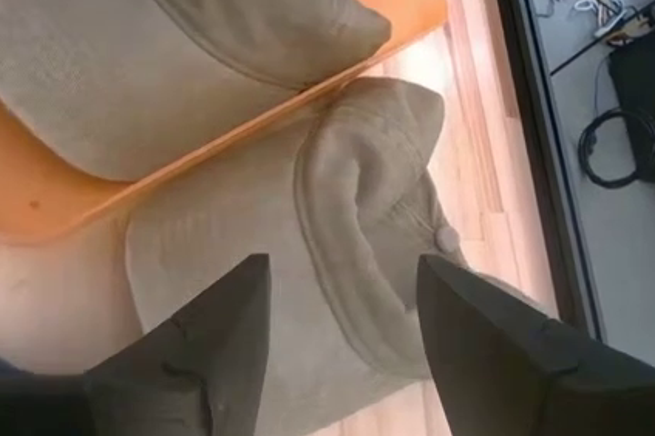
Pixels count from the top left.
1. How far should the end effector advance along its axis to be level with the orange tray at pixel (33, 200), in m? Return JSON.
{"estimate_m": 0.100}
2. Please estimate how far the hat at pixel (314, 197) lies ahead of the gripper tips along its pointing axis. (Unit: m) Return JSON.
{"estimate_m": 0.113}
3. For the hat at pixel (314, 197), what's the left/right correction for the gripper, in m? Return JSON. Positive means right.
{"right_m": -0.006}
